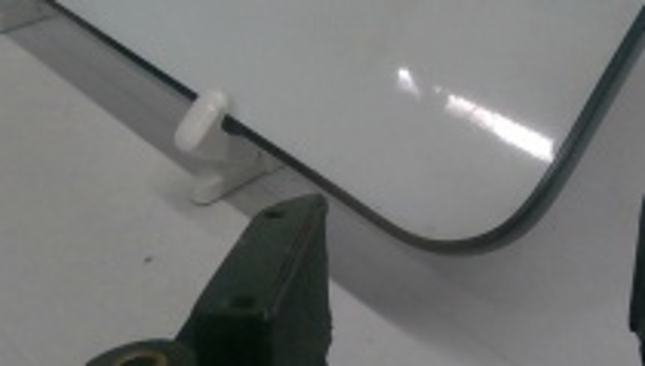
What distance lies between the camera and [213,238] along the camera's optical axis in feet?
0.76

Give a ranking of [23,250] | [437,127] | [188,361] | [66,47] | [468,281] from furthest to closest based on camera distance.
[66,47] → [23,250] → [468,281] → [437,127] → [188,361]

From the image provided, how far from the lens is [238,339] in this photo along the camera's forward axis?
0.07 meters

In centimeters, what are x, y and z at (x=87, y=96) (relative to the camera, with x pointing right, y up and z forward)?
(-9.7, 3.6, 30.0)

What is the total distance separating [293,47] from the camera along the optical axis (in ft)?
0.73

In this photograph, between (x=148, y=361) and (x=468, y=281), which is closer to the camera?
(x=148, y=361)

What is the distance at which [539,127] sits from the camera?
0.567ft

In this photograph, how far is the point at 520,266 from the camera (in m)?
0.21

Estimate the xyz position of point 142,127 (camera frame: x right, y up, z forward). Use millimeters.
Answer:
(-70, 22, 282)

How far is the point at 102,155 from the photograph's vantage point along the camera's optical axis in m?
0.27

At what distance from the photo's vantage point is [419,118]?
0.630 feet

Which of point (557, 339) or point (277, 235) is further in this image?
point (557, 339)

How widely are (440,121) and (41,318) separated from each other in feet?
0.43

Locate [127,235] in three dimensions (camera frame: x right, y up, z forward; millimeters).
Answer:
(-64, -18, 236)

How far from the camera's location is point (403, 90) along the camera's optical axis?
0.647 feet

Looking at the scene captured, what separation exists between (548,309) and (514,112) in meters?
0.07

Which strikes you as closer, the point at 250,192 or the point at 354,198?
the point at 354,198

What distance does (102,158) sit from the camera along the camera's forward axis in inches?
10.56

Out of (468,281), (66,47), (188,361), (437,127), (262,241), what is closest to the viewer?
(188,361)

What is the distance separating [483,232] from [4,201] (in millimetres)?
172

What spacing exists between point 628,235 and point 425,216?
0.09m

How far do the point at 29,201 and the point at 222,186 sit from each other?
6.8 cm

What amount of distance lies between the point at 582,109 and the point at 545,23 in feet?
0.09
